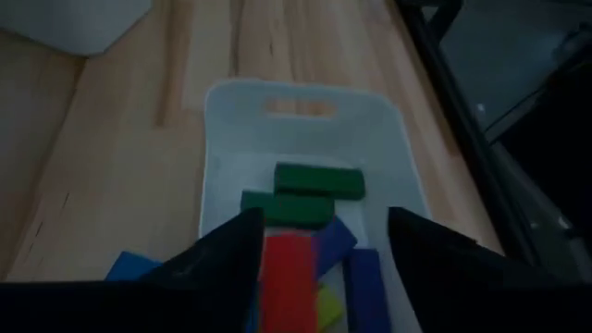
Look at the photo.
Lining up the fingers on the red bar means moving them two centimetres left and seven centimetres down.
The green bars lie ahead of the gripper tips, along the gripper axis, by thirteen centimetres.
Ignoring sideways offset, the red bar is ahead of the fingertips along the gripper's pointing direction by six centimetres.
